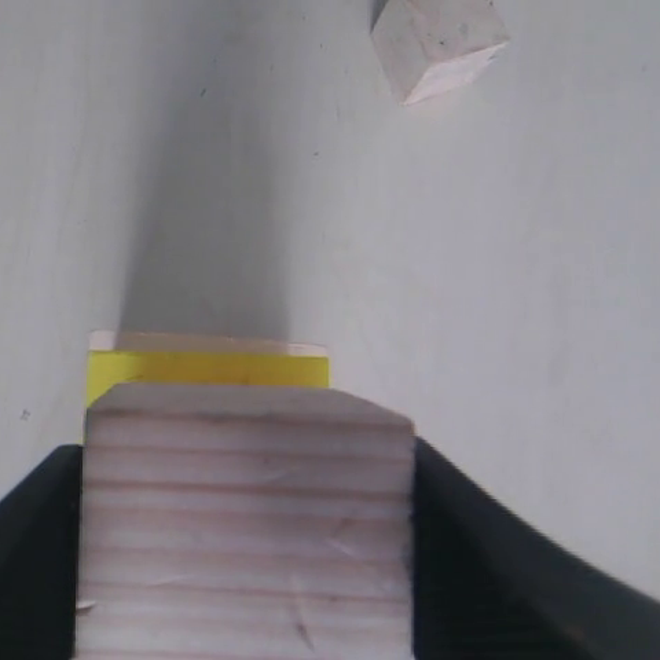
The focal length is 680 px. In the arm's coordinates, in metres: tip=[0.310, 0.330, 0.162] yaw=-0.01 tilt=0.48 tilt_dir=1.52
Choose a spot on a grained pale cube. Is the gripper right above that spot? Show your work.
Grained pale cube: pixel (435, 44)
Spot straight below the gripper: (239, 494)
Offset right in the image: about 0.092 m
Offset up in the image: about 0.169 m
Image right, in the arm's axes = (cos(yaw), sin(yaw)) = (cos(-0.01), sin(-0.01)) = (1.000, -0.010)
Image up, in the arm's axes = (-sin(yaw), cos(yaw)) = (0.010, 1.000)
Move = offset right * image right + offset up * image up = 0.092 * (1.000, -0.010) + 0.169 * (0.010, 1.000) = (0.094, 0.168) m
Target = tip + move = (0.310, 0.330) + (0.094, 0.168) = (0.404, 0.498) m
Length of the move = sqrt(0.094^2 + 0.168^2) = 0.193 m
Lined up (within 0.02 m)? 0.193 >= 0.02, so no
